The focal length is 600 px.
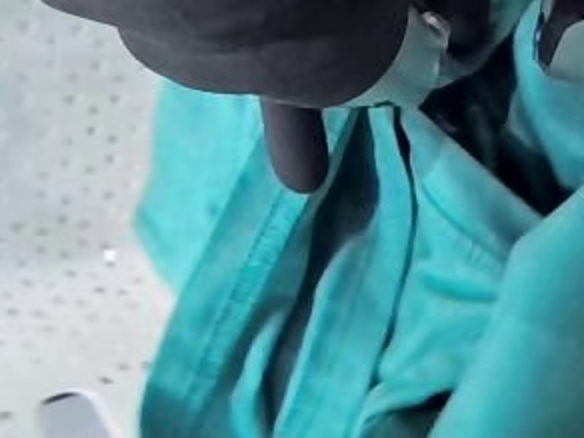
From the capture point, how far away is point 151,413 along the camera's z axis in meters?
0.148

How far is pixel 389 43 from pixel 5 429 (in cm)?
22.1

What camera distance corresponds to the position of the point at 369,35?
71 mm

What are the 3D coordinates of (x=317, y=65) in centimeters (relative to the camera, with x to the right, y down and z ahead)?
(0.3, -1.8, 7.0)

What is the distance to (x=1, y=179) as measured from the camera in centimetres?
26.3

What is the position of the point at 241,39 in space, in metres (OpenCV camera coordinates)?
(-0.005, -0.018, 0.061)

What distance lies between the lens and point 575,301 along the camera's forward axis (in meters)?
0.097

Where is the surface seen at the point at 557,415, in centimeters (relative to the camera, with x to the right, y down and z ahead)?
(4.3, 3.2, 9.8)

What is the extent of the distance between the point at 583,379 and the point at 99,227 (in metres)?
0.234

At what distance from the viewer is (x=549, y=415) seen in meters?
0.098

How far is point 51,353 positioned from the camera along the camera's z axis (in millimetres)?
269

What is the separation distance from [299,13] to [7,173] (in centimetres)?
23.4

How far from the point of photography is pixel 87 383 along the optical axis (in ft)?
0.855

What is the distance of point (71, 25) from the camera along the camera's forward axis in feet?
0.800

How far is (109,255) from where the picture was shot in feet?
0.970

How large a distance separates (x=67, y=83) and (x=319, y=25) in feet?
0.708

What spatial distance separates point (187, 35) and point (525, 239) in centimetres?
7.2

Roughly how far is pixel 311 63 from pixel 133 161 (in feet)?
0.733
